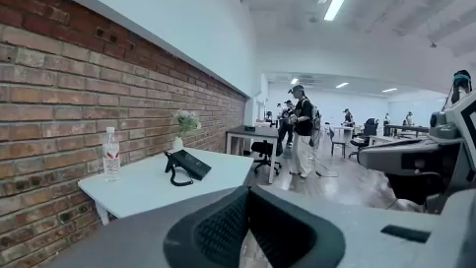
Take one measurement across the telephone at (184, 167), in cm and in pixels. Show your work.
Real size: about 22.3 cm
Edge pixels: (165, 168), (210, 166)
Apparent size = sqrt((210 - 165)^2 + (168 - 166)^2) = 45 px
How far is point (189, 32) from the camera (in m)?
0.918
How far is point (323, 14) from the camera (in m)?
2.349
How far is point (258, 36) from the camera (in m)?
3.418
